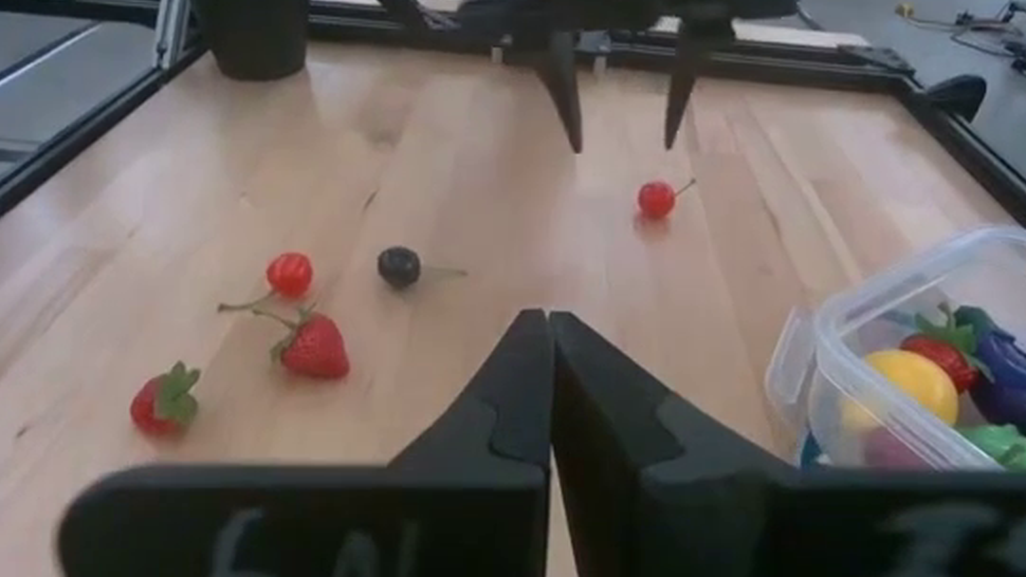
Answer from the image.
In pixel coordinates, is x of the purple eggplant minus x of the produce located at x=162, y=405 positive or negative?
positive

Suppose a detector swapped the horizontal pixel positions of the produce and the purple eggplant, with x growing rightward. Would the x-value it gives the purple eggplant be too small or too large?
too small

